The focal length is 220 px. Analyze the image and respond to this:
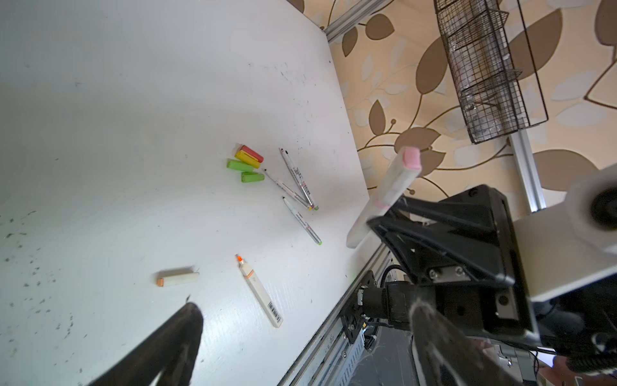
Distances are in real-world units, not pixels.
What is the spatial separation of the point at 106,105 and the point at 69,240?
0.413ft

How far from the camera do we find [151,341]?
0.070 metres

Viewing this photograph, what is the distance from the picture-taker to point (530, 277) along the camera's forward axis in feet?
0.457

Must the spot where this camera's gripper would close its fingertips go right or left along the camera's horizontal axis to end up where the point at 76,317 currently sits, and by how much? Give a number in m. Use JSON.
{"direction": "left", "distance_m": 0.187}

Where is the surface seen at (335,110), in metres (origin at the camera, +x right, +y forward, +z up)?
(0.084, 0.663, 0.236)

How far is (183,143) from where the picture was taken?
0.897ft

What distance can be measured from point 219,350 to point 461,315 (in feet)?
0.841

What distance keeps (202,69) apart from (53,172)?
0.707ft

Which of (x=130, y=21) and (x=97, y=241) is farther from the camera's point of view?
(x=130, y=21)

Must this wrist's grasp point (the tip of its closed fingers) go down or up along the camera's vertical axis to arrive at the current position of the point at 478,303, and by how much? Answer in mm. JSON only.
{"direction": "down", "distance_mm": 18}

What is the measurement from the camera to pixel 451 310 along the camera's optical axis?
0.156 metres

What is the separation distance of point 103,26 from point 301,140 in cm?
33.3

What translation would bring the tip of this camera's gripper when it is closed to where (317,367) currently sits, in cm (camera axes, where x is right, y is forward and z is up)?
(1.8, 27.9, -23.3)

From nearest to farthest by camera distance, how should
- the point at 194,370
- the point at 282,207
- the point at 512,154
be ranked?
the point at 194,370
the point at 282,207
the point at 512,154

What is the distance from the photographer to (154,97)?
0.841 feet

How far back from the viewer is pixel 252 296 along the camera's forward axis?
30.5 cm

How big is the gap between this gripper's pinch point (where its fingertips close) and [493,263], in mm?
123

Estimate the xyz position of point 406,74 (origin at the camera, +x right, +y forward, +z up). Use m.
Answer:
(0.315, 0.688, 0.354)

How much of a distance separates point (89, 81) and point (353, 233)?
28.7 centimetres

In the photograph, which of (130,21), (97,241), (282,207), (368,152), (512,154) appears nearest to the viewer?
(97,241)

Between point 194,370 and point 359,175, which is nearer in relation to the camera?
point 194,370

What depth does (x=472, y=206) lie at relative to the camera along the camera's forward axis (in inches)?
6.04

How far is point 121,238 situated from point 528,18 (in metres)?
0.890

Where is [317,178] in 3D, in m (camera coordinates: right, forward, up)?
(0.024, 0.508, 0.031)

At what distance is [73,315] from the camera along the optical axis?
173 millimetres

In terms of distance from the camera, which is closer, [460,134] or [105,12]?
[105,12]

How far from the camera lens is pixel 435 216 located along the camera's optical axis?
0.485ft
